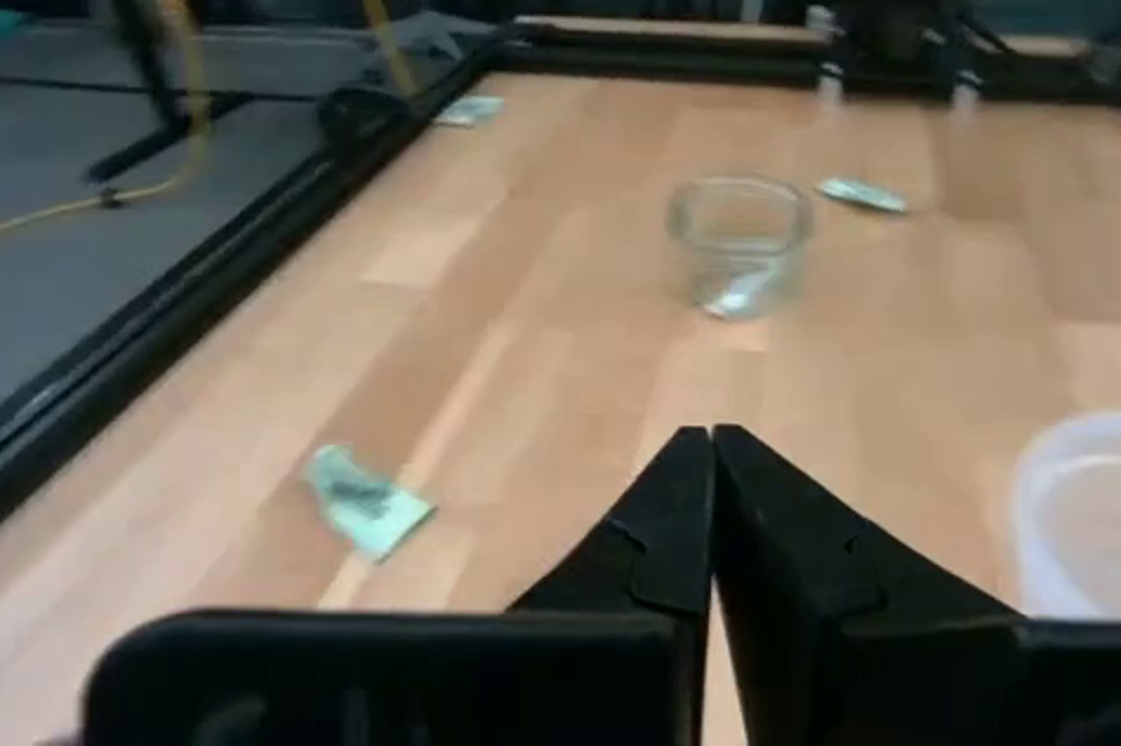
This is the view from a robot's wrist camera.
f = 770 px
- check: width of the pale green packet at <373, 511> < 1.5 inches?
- Yes
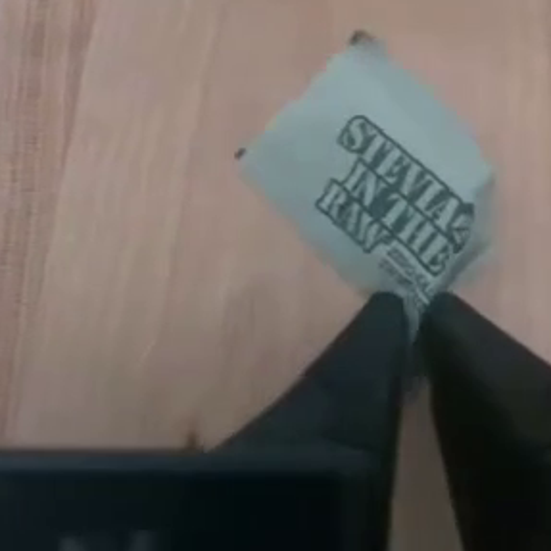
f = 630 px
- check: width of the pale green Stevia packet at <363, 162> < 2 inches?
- Yes
